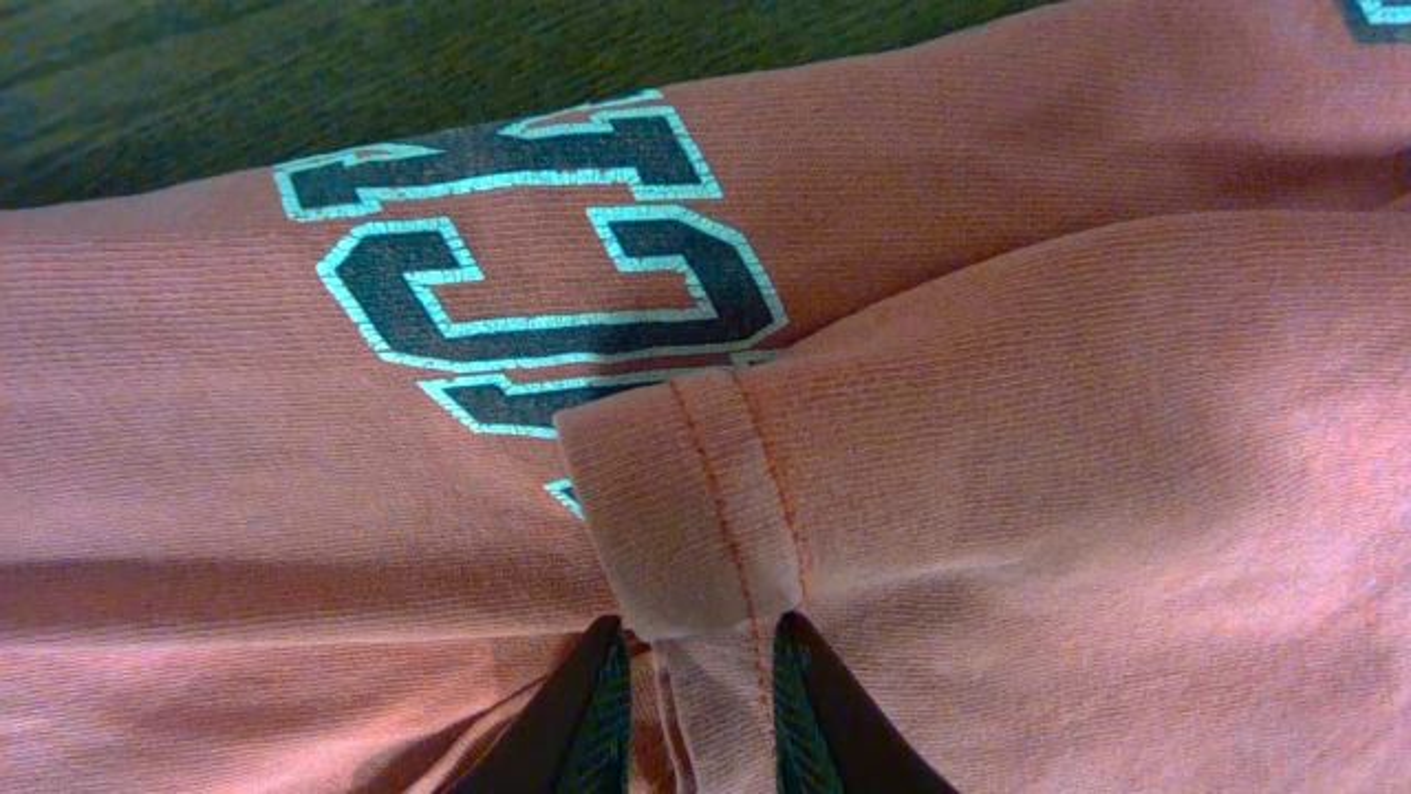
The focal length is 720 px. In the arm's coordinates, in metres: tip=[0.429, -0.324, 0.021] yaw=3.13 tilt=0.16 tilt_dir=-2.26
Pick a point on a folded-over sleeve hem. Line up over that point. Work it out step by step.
Folded-over sleeve hem: pixel (686, 497)
Going straight down, the gripper lands at: (702, 651)
Offset right in the picture ≈ -0.002 m
Offset up in the picture ≈ 0.026 m
Picture right, in the arm's axes = (cos(yaw), sin(yaw)) = (cos(3.13), sin(3.13)) = (-1.000, 0.012)
Picture up, in the arm's axes = (-sin(yaw), cos(yaw)) = (-0.012, -1.000)
Move = offset right × picture right + offset up × picture up = -0.002 × (-1.000, 0.012) + 0.026 × (-0.012, -1.000) = (0.002, -0.026) m
Goal = tip + move = (0.429, -0.324) + (0.002, -0.026) = (0.431, -0.350) m
Length of the move = √(0.002² + (-0.026)²) = 0.026 m
Lined up before moving (within 0.02 m)? 0.026 ≥ 0.02, so no
